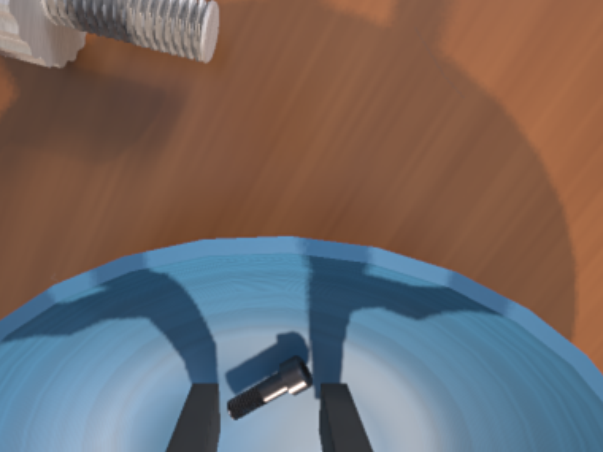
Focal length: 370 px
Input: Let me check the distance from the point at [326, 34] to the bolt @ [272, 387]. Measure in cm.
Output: about 9.2 cm
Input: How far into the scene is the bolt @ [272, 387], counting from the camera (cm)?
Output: about 10.1 cm
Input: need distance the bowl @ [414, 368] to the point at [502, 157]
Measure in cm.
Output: about 6.0 cm
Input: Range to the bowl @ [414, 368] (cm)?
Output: about 10.4 cm
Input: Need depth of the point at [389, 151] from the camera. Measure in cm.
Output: about 9.7 cm
